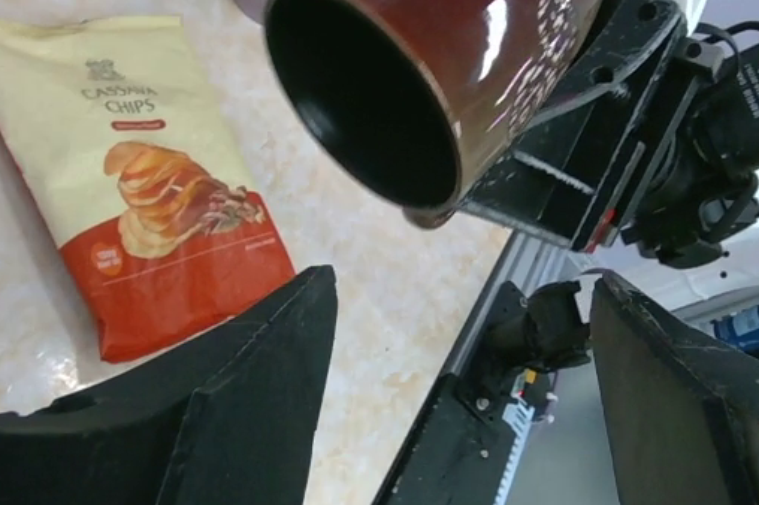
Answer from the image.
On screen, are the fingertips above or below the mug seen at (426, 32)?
Below.
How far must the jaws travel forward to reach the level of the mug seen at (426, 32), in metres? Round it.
0.04 metres.
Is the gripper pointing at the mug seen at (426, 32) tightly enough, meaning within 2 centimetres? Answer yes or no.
No.
